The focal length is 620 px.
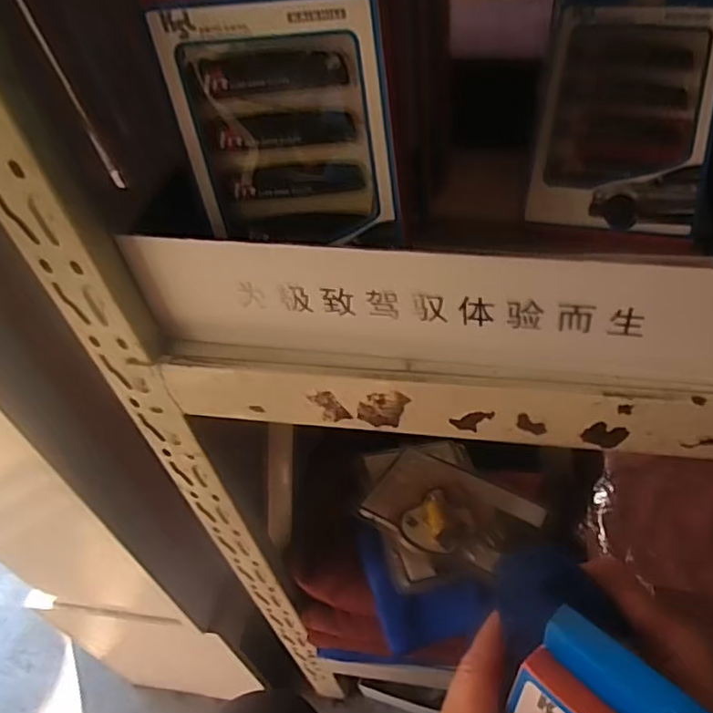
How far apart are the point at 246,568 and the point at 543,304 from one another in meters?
0.454

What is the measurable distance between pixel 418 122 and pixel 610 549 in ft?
1.725

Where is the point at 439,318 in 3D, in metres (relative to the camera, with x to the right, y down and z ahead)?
(0.053, -0.021, 0.382)

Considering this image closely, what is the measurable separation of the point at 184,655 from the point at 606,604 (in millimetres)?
971

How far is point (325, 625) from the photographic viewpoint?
27.90 inches

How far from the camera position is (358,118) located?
0.396 m

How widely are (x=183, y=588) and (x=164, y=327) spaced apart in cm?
40.1

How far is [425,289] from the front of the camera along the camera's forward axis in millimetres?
372

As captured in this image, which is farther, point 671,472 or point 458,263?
point 671,472

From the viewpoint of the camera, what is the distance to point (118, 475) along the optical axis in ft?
2.071

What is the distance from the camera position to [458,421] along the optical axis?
405mm

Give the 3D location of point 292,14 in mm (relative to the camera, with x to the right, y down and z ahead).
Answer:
(-31, -179, 371)

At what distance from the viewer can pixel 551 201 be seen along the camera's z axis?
47.8cm

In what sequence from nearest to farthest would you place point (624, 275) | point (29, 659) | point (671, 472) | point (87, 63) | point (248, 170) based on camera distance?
point (624, 275)
point (248, 170)
point (87, 63)
point (671, 472)
point (29, 659)

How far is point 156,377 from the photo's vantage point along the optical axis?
459mm

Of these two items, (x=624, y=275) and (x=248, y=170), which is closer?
(x=624, y=275)

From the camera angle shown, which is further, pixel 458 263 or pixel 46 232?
pixel 46 232

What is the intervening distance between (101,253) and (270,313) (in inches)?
4.02

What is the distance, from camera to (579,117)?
1.617 feet

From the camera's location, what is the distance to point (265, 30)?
0.377m

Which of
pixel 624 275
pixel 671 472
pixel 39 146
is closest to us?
pixel 624 275

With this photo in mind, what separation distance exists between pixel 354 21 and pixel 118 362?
0.265 metres

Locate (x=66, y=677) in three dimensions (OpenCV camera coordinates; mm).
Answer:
(-476, 536, 1025)
